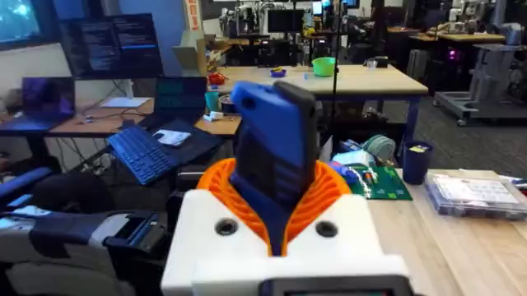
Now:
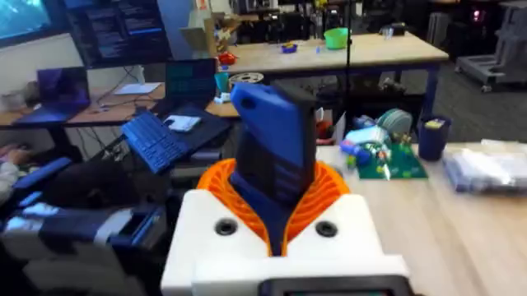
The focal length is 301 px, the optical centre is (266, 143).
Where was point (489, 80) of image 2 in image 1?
[464, 114]
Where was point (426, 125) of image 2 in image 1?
[410, 150]
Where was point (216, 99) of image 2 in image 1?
[205, 116]
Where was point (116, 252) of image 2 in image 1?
[111, 254]
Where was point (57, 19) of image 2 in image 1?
[47, 29]
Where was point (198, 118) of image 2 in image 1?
[188, 134]
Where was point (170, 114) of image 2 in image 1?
[159, 128]
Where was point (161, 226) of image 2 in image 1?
[158, 230]
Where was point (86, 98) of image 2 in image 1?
[70, 108]
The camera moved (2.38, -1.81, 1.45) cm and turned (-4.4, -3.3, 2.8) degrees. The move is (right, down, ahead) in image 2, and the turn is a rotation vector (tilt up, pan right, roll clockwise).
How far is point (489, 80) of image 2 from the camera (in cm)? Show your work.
Match in image 1: (464, 114)
Lens distortion: small
Corrected for the turn = (464, 114) rotated by (4.4, 3.3, -2.8) degrees = (490, 78)
Shift in y = 78 - 80 = -2 px, too small to triangulate
Estimated depth ~ 301.1 cm
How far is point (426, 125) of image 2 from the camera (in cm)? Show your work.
Match in image 1: (410, 150)
Lens distortion: small
Corrected for the turn = (410, 150) rotated by (4.4, 3.3, -2.8) degrees = (432, 119)
Shift in x = 432 - 426 = 6 px, too small to triangulate
Estimated depth ~ 72.1 cm
